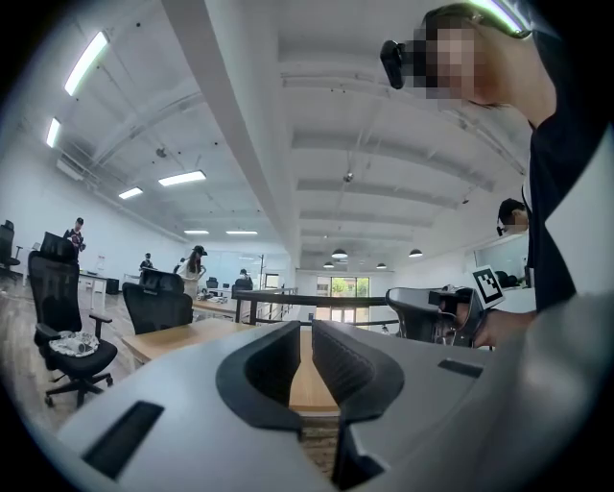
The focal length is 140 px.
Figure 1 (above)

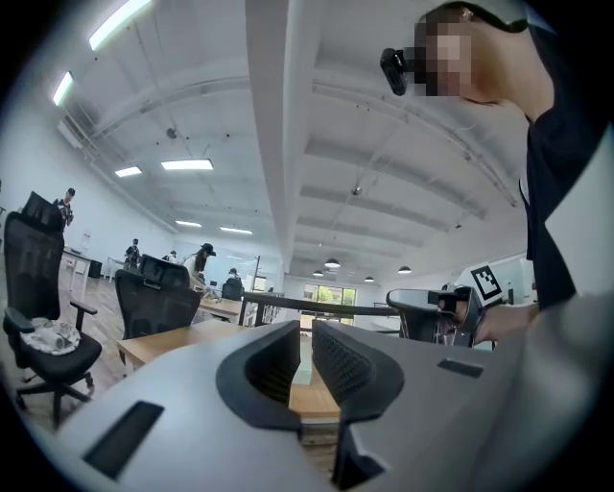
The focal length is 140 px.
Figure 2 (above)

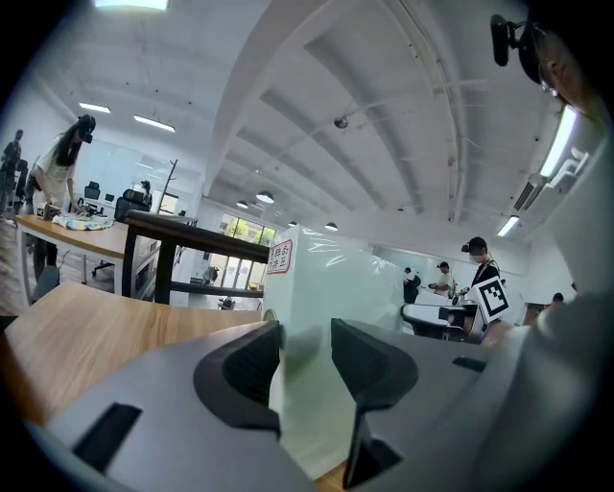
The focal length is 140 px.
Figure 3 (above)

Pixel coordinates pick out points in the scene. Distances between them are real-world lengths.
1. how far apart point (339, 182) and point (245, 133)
3.58 m.
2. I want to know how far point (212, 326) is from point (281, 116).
4.05 m.
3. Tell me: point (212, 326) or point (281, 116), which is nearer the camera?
Point (212, 326).
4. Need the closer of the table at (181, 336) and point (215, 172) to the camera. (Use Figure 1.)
The table at (181, 336).
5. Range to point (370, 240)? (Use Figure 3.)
6.24 m.
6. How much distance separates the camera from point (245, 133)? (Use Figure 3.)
3.40 m.
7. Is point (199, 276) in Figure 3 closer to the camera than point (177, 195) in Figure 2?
No.
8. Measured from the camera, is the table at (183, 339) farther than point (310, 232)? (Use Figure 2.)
No.
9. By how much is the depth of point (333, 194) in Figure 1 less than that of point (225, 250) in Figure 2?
1.64 m.
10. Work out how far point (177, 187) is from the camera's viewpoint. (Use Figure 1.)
3.56 m.
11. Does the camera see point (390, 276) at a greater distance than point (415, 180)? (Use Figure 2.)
Yes.
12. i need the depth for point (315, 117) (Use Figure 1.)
2.01 m.
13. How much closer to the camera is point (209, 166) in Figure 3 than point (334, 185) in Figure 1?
1.16 m.
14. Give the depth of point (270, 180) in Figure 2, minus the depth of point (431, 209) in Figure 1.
-2.82 m.
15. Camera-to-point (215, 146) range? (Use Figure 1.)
2.50 m.
